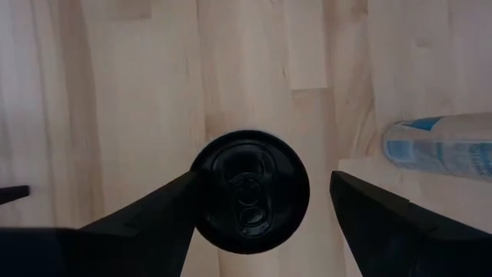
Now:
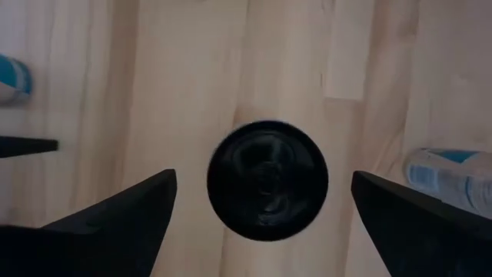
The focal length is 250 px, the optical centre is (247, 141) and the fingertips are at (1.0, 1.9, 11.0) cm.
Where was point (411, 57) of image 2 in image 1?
[367, 35]
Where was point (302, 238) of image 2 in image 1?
[295, 240]
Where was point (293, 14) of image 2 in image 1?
[243, 13]
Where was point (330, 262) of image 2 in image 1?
[327, 258]
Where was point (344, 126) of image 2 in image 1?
[316, 115]
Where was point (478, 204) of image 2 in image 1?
[451, 166]
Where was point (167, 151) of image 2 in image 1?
[144, 173]
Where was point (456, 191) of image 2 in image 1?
[430, 157]
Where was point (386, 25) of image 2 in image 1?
[337, 9]
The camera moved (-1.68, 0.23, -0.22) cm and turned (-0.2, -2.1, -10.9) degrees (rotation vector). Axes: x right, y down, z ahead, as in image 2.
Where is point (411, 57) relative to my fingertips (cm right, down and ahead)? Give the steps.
In image 1: (367, 35)
Lens distortion: small
Without the rotation = (367, 35) rotated by (0.2, 2.1, 10.9) degrees = (397, 58)
Parallax in x = 397 - 411 = -14 px
Pixels from centre = 397 - 247 = 150 px
Depth = (focal length * move right - pixels from centre * move ahead) / parallax = (250 * (-1.68) - 150 * (-0.22)) / (-14) = (-420 - (-33)) / (-14) = -387 / (-14) = 27.6 cm
Right of the camera ~ 18.4 cm
Down from the camera ~ -9.4 cm
From the fingertips = (right, down, depth) - fingertips = (18.4, -9.4, 27.6) - (1.0, 1.9, 11.0) = (17.4, -11.3, 16.6) cm
Between the fingers? no
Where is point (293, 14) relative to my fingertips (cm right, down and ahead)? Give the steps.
In image 1: (243, 13)
Lens distortion: small
Without the rotation = (243, 13) rotated by (0.2, 2.1, 10.9) degrees = (277, 14)
Parallax in x = 277 - 293 = -16 px
Pixels from centre = 277 - 247 = 30 px
Depth = (focal length * move right - pixels from centre * move ahead) / parallax = (250 * (-1.68) - 30 * (-0.22)) / (-16) = (-420 - (-6.6)) / (-16) = -413.4 / (-16) = 25.8 cm
Right of the camera = (x - centre x) * depth / focal length = (293 - 247) * 25.8 / 250 = 4.7 cm
Down from the camera = (y - centre y) * depth / focal length = (14 - 141) * 25.8 / 250 = -13.1 cm
From the fingertips = (right, down, depth) - fingertips = (4.7, -13.1, 25.8) - (1.0, 1.9, 11.0) = (3.7, -15.0, 14.8) cm
Between the fingers? no
